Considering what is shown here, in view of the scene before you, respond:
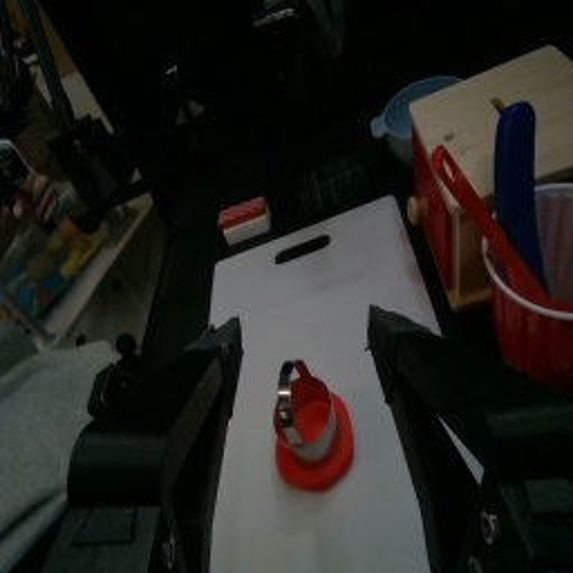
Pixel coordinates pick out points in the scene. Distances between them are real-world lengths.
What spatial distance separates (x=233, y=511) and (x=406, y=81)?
0.577 m

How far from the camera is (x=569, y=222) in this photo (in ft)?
0.839

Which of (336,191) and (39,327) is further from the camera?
(39,327)

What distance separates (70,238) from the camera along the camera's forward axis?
1.196 meters

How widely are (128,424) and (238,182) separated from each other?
22.79 inches

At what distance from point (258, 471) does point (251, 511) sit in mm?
27

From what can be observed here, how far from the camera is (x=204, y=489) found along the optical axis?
104mm

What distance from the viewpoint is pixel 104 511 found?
70 mm

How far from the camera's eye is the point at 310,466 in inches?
11.74

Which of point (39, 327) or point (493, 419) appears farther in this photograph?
point (39, 327)

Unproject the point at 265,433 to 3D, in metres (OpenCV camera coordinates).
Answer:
(-0.018, 0.108, 0.345)

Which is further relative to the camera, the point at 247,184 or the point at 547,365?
the point at 247,184

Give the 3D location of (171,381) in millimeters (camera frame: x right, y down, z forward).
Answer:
(-30, 19, 94)

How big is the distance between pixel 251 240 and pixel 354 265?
0.170m

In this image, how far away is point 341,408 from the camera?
31.7 cm

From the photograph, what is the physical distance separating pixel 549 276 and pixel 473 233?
0.204 ft

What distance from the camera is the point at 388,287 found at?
38.4 cm

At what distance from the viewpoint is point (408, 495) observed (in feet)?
0.887

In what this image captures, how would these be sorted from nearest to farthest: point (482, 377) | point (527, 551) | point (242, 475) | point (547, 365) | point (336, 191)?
1. point (527, 551)
2. point (482, 377)
3. point (547, 365)
4. point (242, 475)
5. point (336, 191)

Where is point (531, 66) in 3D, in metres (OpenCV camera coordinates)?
(0.242, -0.162, 0.339)

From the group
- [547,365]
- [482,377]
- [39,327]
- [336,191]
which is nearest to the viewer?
[482,377]

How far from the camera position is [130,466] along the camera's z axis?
0.070 m

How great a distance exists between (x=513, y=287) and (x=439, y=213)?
94 mm
